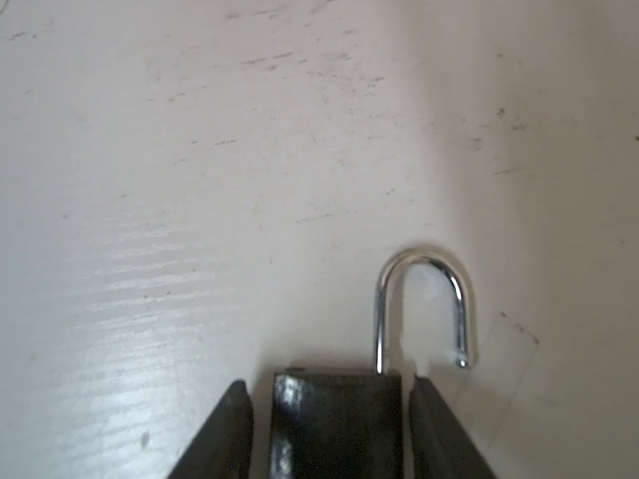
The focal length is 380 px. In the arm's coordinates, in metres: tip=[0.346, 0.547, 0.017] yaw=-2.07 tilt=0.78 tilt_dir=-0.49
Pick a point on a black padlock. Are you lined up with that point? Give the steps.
Black padlock: pixel (336, 440)
Where the gripper would land, going straight down: (327, 401)
Error right in the picture: about 0.002 m
Error up in the picture: about -0.007 m
Picture right, in the arm's axes = (cos(yaw), sin(yaw)) = (cos(-2.07), sin(-2.07)) = (-0.479, -0.878)
Picture up, in the arm's axes = (-sin(yaw), cos(yaw)) = (0.878, -0.479)
Move = error right * picture right + error up * picture up = 0.002 * (-0.479, -0.878) + (-0.007) * (0.878, -0.479) = (-0.007, 0.002) m
Goal = tip + move = (0.346, 0.547) + (-0.007, 0.002) = (0.339, 0.549) m
Length of the move = sqrt((-0.007)^2 + 0.002^2) = 0.007 m
Lined up (within 0.02 m)? 0.007 < 0.02, so yes
